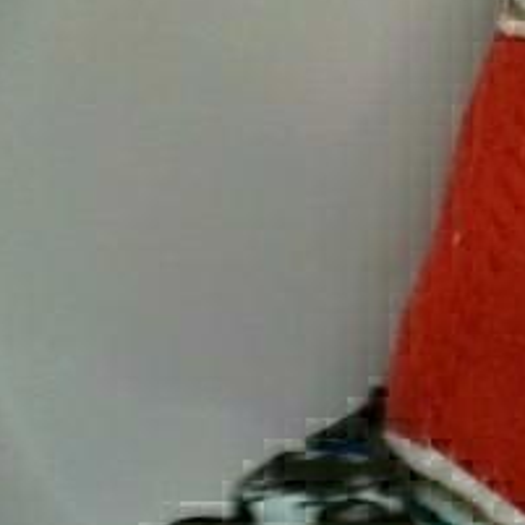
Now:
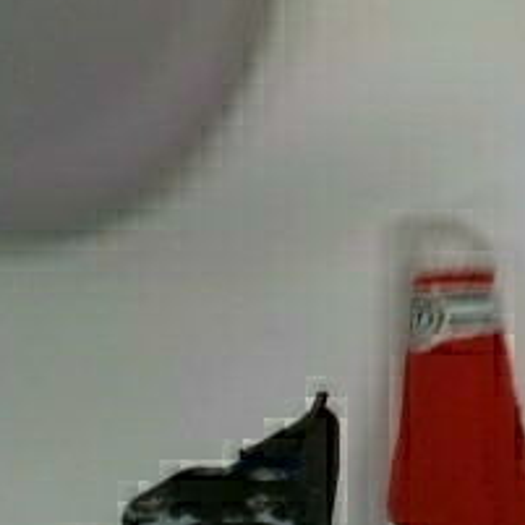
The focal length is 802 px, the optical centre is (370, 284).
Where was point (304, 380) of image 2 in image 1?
out of view
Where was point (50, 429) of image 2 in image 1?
out of view
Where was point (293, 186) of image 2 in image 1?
out of view
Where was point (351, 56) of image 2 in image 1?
out of view
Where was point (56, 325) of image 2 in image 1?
out of view
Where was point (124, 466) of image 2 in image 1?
out of view
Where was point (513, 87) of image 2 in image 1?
out of view
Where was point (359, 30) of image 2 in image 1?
out of view
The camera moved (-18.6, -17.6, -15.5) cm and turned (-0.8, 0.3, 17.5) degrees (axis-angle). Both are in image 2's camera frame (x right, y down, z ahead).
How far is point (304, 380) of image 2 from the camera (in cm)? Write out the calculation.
In image 1: out of view, so can't triangulate
Depth ≈ 32.1 cm
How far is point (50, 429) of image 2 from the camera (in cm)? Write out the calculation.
In image 1: out of view, so can't triangulate
Depth ≈ 32.1 cm
